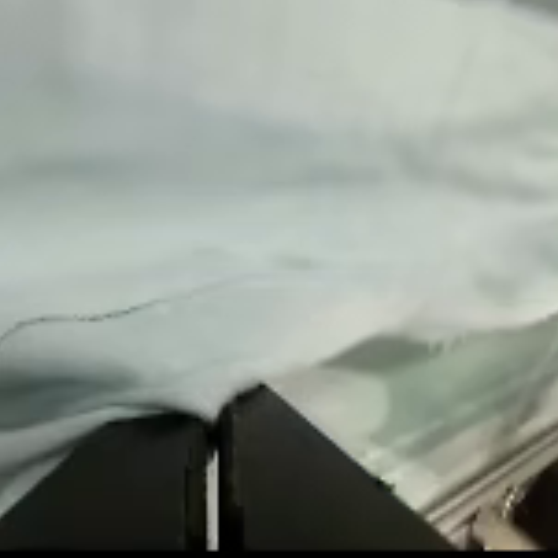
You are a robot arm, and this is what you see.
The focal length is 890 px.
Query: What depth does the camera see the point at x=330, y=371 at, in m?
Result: ~0.389 meters
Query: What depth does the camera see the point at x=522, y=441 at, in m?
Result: ~0.670 meters
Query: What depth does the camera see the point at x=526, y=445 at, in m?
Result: ~0.683 meters
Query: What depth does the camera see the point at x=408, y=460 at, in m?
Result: ~0.504 meters
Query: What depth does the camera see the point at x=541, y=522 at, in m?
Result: ~0.647 meters
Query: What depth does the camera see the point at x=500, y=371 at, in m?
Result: ~0.564 meters
